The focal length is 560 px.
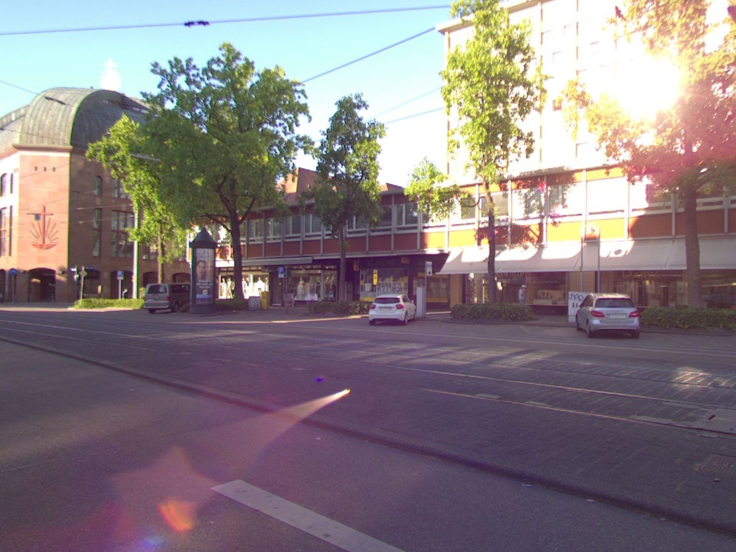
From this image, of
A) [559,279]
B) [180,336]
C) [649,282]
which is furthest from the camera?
[559,279]

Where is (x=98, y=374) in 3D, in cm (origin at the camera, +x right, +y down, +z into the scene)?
(-443, 158, 973)

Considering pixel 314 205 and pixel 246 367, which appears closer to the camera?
pixel 246 367

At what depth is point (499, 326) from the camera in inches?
956

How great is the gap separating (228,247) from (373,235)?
16598mm

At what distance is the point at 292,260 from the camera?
4470 cm

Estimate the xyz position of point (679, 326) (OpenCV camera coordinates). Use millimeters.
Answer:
(11808, 1844, 20079)

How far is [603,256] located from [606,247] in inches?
26.1

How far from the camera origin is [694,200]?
832 inches

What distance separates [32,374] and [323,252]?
32565mm

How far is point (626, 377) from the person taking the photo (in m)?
8.36

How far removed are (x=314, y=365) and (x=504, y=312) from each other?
59.1ft

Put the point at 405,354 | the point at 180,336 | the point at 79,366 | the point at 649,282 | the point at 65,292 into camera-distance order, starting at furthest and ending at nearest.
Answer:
the point at 65,292 → the point at 649,282 → the point at 180,336 → the point at 405,354 → the point at 79,366

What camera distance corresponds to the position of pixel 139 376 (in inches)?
365

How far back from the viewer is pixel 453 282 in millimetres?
43261

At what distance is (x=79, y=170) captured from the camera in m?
64.6

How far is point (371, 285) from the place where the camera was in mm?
41601

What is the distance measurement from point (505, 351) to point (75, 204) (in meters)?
63.1

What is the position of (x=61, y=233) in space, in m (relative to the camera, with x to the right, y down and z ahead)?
(-32.46, -4.38, 63.31)

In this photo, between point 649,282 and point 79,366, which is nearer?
point 79,366

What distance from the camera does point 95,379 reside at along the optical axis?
913cm

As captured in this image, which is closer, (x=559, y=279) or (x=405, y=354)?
(x=405, y=354)

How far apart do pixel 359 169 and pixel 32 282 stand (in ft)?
168
